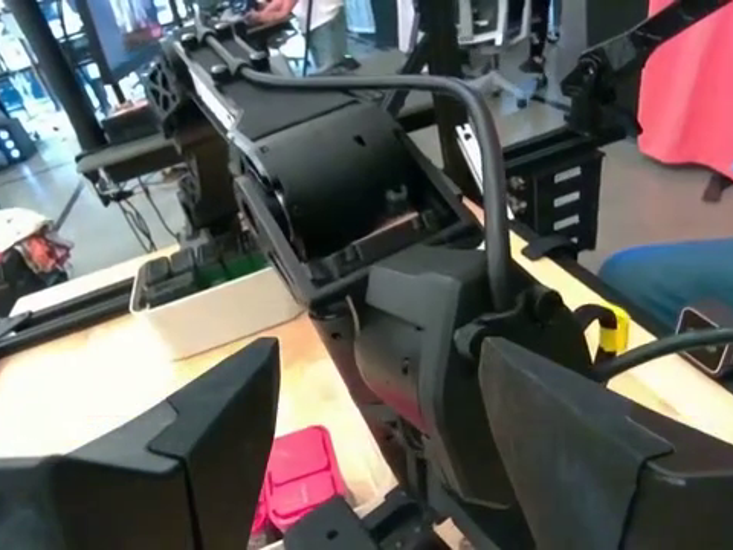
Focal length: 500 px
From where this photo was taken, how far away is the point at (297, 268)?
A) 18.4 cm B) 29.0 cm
A)
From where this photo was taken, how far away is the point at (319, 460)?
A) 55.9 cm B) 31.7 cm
B)
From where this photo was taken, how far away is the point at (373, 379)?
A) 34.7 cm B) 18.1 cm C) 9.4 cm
B)
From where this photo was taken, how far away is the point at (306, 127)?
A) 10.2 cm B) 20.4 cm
B)
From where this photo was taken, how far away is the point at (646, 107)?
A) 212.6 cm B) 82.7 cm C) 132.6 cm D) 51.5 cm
A)
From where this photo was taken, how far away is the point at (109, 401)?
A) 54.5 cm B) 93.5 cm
A)
